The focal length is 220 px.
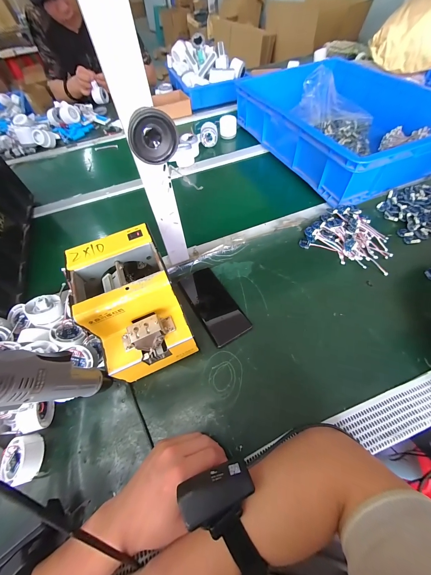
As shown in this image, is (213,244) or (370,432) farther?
(213,244)

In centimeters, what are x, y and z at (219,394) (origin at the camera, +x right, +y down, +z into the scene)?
(0.7, 16.7, 33.6)

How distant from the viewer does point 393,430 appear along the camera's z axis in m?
0.296

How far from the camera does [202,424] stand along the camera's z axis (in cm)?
31.6

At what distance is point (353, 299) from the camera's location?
1.341ft

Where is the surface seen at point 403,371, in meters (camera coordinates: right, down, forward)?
(0.297, 0.133, 0.340)

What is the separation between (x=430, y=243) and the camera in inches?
18.19

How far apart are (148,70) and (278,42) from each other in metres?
1.363

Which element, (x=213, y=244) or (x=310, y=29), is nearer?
(x=213, y=244)

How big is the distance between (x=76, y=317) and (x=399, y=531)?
36.3 centimetres

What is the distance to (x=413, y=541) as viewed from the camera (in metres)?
0.166

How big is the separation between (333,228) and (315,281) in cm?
13.6

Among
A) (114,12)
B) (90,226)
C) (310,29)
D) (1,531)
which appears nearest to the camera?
(114,12)

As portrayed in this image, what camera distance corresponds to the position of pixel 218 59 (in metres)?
0.874

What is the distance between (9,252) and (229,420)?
57.1 cm

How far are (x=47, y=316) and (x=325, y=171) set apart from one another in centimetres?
66.7

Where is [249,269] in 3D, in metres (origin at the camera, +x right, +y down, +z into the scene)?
(0.071, -0.038, 0.456)

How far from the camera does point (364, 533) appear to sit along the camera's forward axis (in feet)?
0.601

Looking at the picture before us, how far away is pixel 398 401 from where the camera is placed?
316 mm

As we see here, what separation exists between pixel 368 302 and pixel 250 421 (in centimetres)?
30.6

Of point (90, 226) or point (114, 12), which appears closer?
point (114, 12)

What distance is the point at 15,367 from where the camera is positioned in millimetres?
159

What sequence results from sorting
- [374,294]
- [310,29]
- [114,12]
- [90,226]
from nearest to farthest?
[114,12], [374,294], [90,226], [310,29]
